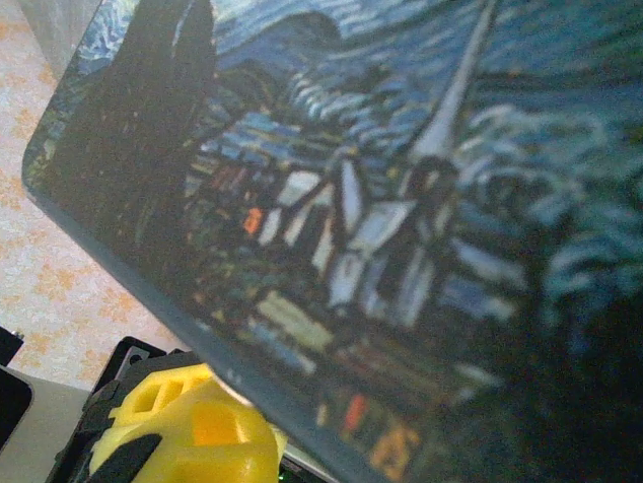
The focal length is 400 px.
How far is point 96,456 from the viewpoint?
0.127 metres

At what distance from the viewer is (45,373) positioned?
0.565 meters

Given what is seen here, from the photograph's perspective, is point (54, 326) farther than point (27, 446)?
Yes

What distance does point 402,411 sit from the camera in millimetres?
54

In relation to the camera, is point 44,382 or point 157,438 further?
point 44,382

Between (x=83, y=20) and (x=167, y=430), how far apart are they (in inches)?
17.40

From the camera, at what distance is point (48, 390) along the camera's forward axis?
0.509 ft

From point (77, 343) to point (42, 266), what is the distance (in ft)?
0.409

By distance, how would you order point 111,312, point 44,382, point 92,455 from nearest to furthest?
point 92,455
point 44,382
point 111,312

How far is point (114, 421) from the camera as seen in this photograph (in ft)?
0.450

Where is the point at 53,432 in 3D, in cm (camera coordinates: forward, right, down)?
(15.2, -10.3, 7.3)

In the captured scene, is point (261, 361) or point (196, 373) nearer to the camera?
point (261, 361)

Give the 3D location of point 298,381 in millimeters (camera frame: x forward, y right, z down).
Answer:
(62, -4, 22)

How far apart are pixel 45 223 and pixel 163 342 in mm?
257

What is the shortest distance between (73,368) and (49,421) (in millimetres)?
522

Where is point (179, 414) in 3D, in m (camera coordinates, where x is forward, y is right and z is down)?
(0.070, -0.025, 0.030)

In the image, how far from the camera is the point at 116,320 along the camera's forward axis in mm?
626

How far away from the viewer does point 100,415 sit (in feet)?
0.463

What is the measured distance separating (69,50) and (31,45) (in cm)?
21.8

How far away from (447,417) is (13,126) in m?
0.704

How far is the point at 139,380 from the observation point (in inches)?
5.74

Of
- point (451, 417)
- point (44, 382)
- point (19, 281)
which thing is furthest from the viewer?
point (19, 281)

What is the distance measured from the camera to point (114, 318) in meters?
0.625
